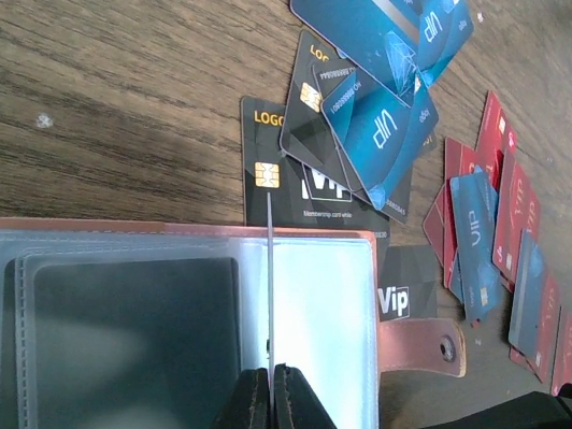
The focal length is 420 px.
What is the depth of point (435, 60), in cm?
23.2
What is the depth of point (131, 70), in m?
0.118
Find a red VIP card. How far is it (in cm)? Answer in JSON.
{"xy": [518, 215], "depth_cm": 30.4}
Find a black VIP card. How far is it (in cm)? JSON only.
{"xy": [409, 280], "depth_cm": 20.8}
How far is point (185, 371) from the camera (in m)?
0.114
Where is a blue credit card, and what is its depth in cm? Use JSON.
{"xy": [383, 131], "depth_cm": 19.3}
